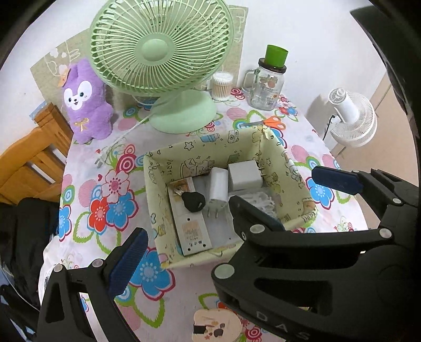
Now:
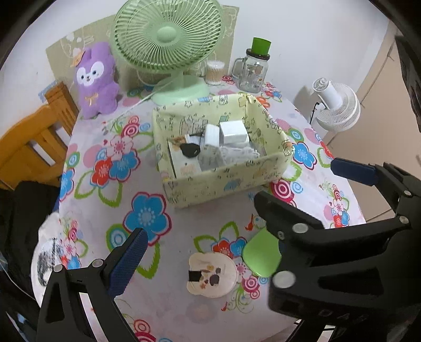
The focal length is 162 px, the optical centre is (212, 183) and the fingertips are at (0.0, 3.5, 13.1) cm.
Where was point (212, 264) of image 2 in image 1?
[216, 320]
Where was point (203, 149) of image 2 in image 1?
[208, 202]
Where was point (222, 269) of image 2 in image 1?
[226, 324]
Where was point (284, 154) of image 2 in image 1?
[305, 218]
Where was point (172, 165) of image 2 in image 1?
[172, 220]
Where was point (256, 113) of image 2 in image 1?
[273, 153]
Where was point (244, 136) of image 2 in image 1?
[257, 181]
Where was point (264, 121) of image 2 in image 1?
[282, 166]
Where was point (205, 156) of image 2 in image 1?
[211, 207]
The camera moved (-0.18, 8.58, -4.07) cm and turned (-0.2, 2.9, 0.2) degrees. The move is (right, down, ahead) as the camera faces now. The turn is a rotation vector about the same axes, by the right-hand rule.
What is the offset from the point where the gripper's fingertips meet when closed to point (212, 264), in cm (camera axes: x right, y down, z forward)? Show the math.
In image 1: (216, 320)
Lens distortion: too large to triangulate
Depth ≈ 22.1 cm
Right of the camera ≈ 0.0 cm
Down from the camera ≈ 12.1 cm
Offset = (right, down, depth) - fingertips = (0.0, 12.1, 22.1) - (0.0, 3.5, 13.1) = (0.0, 8.6, 9.0) cm
Between the fingers? no
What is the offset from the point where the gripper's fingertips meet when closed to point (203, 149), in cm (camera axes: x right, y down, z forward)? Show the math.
In image 1: (208, 202)
Lens distortion: small
With the camera's turn undone = (208, 202) rotated by (0.2, -2.9, -0.2) degrees = (200, 202)
Parallax in y = 202 - 149 = 53 px
Pixels from centre = 202 - 183 = 19 px
Depth = (focal length · move down - pixels from centre · move ahead) / parallax = (162 · 8.58 - 19 · (-4.07)) / 53 = (1389.96 - (-77.33)) / 53 = 1467.29 / 53 = 27.7 cm
Right of the camera ≈ -1.6 cm
Down from the camera ≈ -6.0 cm
Offset = (right, down, depth) - fingertips = (-1.6, -6.0, 27.7) - (0.0, 3.5, 13.1) = (-1.6, -9.5, 14.6) cm
Between the fingers? no
